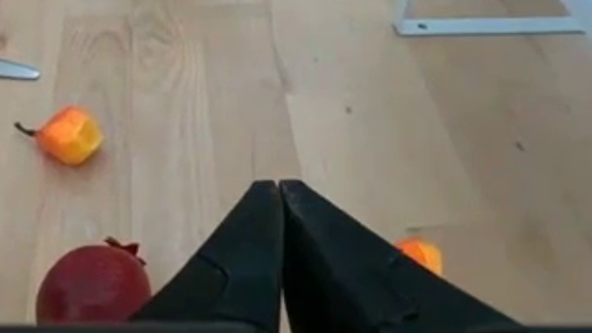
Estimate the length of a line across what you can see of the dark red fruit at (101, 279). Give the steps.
Physical size ≈ 4.3 cm
Edge pixels: (43, 282), (148, 278)
Size in pixels = √((148 - 43)² + (282 - 278)²) = 105 px
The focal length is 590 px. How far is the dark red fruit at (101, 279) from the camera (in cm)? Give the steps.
Depth = focal length × physical size / size in pixels = 590 × 4.3 / 105 = 24.2 cm
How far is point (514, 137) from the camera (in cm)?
35.0
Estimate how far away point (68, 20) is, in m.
0.408
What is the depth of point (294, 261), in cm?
8.6
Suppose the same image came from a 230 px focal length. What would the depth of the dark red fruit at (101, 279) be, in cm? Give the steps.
Depth = focal length × physical size / size in pixels = 230 × 4.3 / 105 = 9.4 cm
